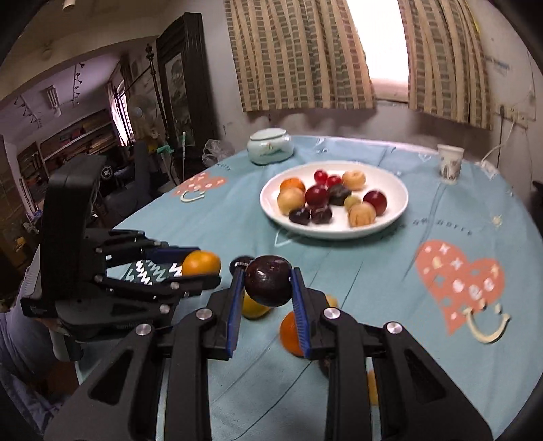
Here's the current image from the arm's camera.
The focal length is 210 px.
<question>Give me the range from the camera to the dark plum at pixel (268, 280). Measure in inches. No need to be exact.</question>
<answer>4</answer>
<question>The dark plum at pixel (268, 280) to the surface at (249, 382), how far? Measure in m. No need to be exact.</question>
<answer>0.12</answer>
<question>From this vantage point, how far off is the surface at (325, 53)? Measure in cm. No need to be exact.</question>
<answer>75</answer>
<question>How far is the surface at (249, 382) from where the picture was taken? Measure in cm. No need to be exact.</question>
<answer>14</answer>
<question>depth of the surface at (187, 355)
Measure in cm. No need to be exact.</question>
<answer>5</answer>
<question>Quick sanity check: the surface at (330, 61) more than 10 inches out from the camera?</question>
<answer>yes</answer>
